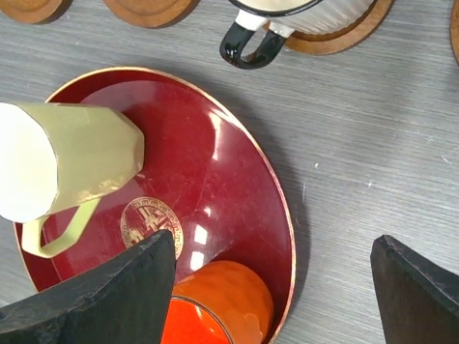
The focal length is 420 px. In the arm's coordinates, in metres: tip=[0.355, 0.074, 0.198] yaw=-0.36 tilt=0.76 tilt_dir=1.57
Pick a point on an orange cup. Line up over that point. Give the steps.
Orange cup: at (221, 307)
Going straight down, the gripper lands at: (353, 173)
Gap right in the picture ≈ -0.082 m
Gap up in the picture ≈ -0.092 m
Picture right, in the arm's axes = (cos(yaw), sin(yaw)) = (cos(-0.36), sin(-0.36)) = (0.936, -0.352)
Picture up, in the arm's axes = (-sin(yaw), cos(yaw)) = (0.352, 0.936)
Move = gap right * picture right + gap up * picture up = -0.082 * (0.936, -0.352) + (-0.092) * (0.352, 0.936) = (-0.109, -0.057) m
Target = tip + move = (0.355, 0.074) + (-0.109, -0.057) = (0.246, 0.017) m
Length of the move = sqrt((-0.109)^2 + (-0.057)^2) = 0.123 m
Lined up before moving (within 0.02 m)? 0.123 >= 0.02, so no
